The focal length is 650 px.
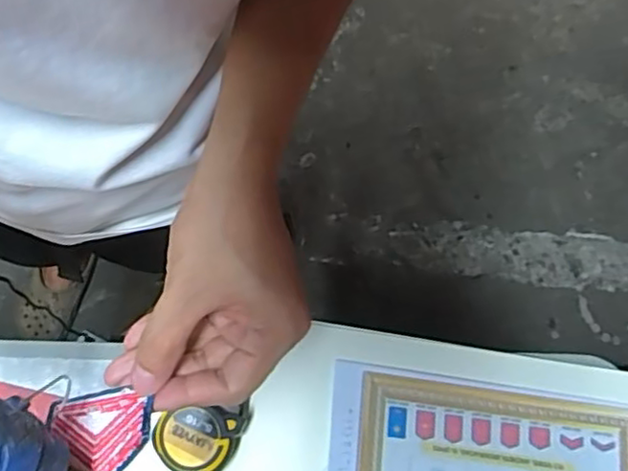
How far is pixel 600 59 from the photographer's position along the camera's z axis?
1.687 metres

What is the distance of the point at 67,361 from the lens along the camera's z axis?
1.849 feet

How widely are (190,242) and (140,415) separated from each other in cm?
9.0

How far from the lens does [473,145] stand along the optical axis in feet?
5.011

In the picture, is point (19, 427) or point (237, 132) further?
point (237, 132)

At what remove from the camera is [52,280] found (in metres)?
1.191

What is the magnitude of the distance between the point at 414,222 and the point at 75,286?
0.719 metres

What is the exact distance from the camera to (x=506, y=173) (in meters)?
1.529

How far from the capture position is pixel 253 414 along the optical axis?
583mm

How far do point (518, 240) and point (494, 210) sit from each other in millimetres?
80

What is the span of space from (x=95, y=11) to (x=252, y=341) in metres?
0.170

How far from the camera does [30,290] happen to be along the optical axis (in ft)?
3.845

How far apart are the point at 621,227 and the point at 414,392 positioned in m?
1.109

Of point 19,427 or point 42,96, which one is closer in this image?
point 19,427

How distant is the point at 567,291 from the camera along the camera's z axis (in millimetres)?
1485

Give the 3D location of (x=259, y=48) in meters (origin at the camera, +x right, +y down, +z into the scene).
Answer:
(-0.028, -0.092, 0.322)

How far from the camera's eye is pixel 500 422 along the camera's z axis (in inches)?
24.46

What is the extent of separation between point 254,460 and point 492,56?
50.86 inches

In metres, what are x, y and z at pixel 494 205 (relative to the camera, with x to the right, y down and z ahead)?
(0.365, -0.065, 1.492)

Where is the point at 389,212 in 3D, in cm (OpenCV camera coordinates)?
(14.6, -5.0, 144.7)
